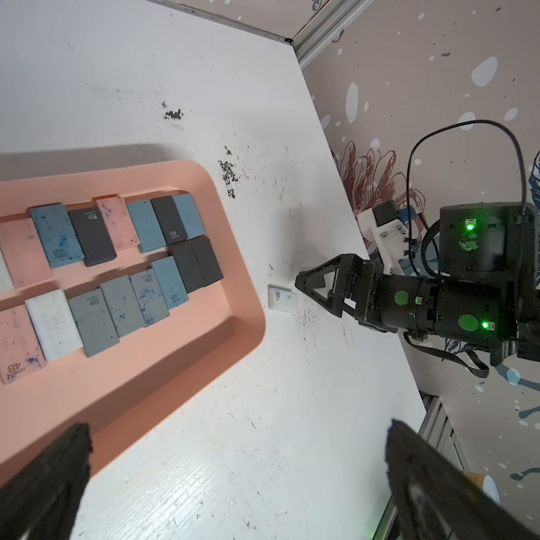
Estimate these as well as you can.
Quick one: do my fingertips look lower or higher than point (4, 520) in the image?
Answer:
Higher
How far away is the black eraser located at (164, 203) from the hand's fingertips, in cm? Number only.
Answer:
24.5
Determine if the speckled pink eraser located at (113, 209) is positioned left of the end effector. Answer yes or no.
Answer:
Yes
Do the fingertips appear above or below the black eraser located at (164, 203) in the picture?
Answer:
Below
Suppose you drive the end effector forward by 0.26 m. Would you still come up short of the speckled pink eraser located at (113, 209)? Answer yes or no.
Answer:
No
